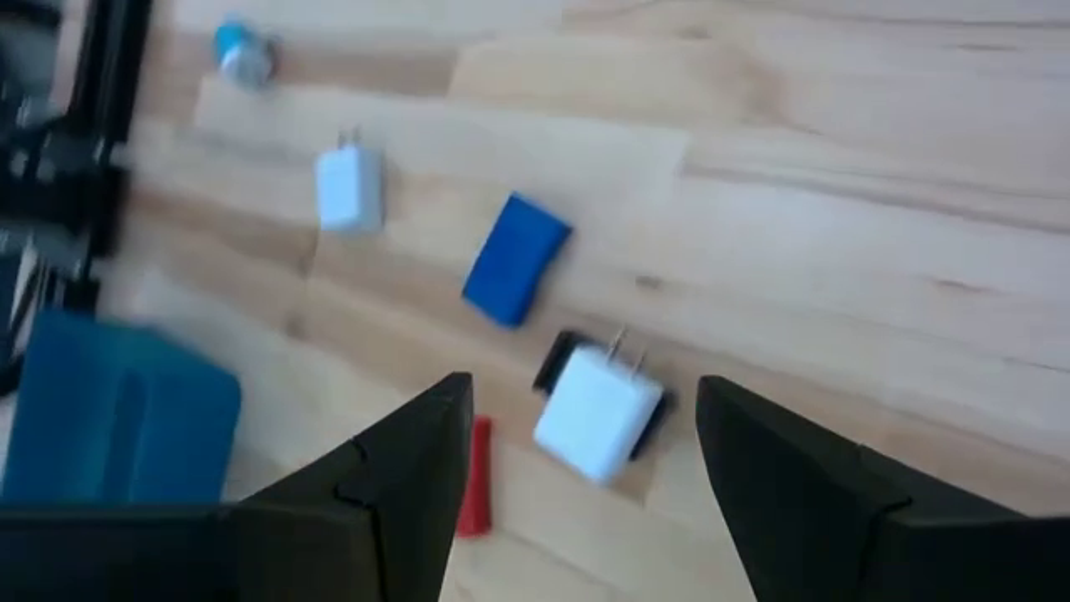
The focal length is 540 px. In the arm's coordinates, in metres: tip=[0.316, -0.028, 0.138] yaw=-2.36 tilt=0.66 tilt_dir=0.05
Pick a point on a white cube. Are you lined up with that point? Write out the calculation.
White cube: at (597, 410)
Going straight down, the gripper lands at: (732, 365)
Error right in the picture ≈ -0.047 m
Error up in the picture ≈ -0.019 m
Picture right, in the arm's axes = (cos(yaw), sin(yaw)) = (cos(-2.36), sin(-2.36)) = (-0.710, -0.704)
Picture up, in the arm's axes = (-sin(yaw), cos(yaw)) = (0.704, -0.710)
Move = error right * picture right + error up * picture up = -0.047 * (-0.710, -0.704) + (-0.019) * (0.704, -0.710) = (0.020, 0.047) m
New position = tip + move = (0.316, -0.028) + (0.020, 0.047) = (0.336, 0.019) m
Distance to move = sqrt(0.020^2 + 0.047^2) = 0.051 m
Lined up (within 0.02 m)? 0.051 >= 0.02, so no
